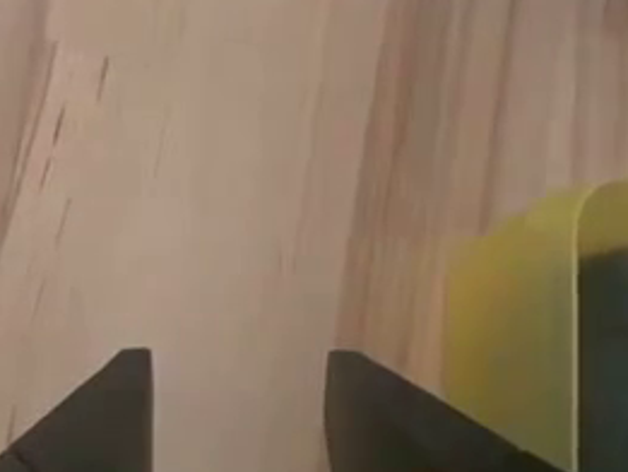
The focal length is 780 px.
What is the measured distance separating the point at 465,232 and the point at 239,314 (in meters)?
0.090

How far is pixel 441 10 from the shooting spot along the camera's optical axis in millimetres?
296

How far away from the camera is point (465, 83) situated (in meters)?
0.297

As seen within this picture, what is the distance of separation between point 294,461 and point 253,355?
3.7cm

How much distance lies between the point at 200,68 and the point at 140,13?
26mm

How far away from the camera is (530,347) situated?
23.4 cm

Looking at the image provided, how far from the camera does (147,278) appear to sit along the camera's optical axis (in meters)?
0.239

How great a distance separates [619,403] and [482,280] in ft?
0.174

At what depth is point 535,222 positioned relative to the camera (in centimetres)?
24.1

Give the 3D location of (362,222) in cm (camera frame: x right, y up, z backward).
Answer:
(1.5, 0.4, -27.2)

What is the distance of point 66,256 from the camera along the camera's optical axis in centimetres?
22.8

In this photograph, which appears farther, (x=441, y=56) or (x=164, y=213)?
(x=441, y=56)

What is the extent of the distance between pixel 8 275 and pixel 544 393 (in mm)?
155

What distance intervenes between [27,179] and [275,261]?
8.3 centimetres

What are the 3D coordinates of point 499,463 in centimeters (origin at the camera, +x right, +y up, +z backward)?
(1.7, -2.1, -7.7)

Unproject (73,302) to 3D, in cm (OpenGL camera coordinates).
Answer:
(-7.3, -2.0, -22.8)

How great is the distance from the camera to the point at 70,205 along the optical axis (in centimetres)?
23.1

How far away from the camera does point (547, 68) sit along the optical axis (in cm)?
31.3

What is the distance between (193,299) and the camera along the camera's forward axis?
244 millimetres

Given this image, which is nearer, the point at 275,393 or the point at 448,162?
the point at 275,393
